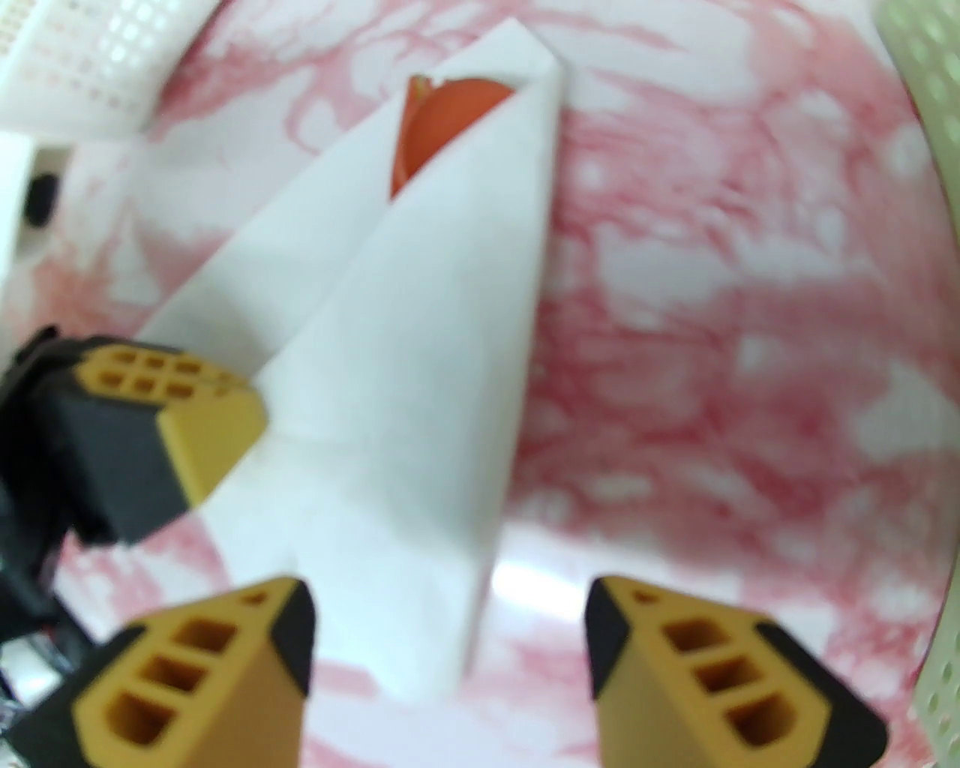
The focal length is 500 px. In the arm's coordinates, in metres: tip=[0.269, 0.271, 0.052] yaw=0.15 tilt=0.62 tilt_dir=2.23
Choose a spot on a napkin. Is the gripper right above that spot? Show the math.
Napkin: at (378, 321)
Spot straight below the gripper: (519, 539)
Gap right in the image: about -0.035 m
Gap up in the image: about 0.063 m
Image right, in the arm's axes = (cos(yaw), sin(yaw)) = (cos(0.15), sin(0.15)) = (0.989, 0.149)
Image up, in the arm's axes = (-sin(yaw), cos(yaw)) = (-0.149, 0.989)
Move = gap right * image right + gap up * image up = -0.035 * (0.989, 0.149) + 0.063 * (-0.149, 0.989) = (-0.044, 0.057) m
New position = tip + move = (0.269, 0.271) + (-0.044, 0.057) = (0.225, 0.328) m
Distance to move = sqrt((-0.044)^2 + 0.057^2) = 0.072 m
Lined up (within 0.02 m)? 0.072 >= 0.02, so no
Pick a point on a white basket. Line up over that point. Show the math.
White basket: at (85, 67)
Spot straight below the gripper: (519, 539)
Gap right in the image: about -0.154 m
Gap up in the image: about 0.175 m
Image right, in the arm's axes = (cos(yaw), sin(yaw)) = (cos(0.15), sin(0.15)) = (0.989, 0.149)
Image up, in the arm's axes = (-sin(yaw), cos(yaw)) = (-0.149, 0.989)
Move = gap right * image right + gap up * image up = -0.154 * (0.989, 0.149) + 0.175 * (-0.149, 0.989) = (-0.178, 0.150) m
New position = tip + move = (0.269, 0.271) + (-0.178, 0.150) = (0.091, 0.421) m
Distance to move = sqrt((-0.178)^2 + 0.150^2) = 0.233 m
Lined up to begin with (within 0.02 m)? 0.233 >= 0.02, so no
